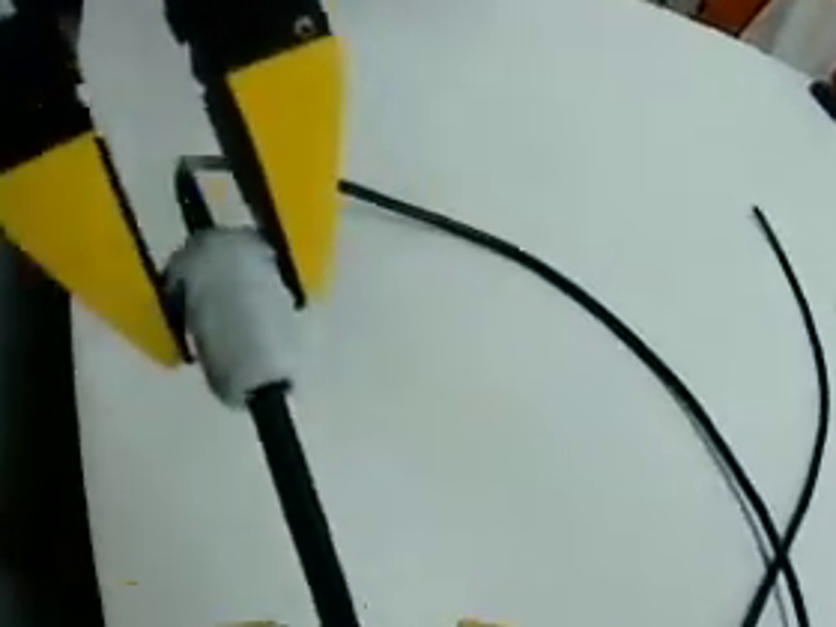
the gland aperture needed ... 0.8 in.
the gland depth estimate ... 4.1 in.
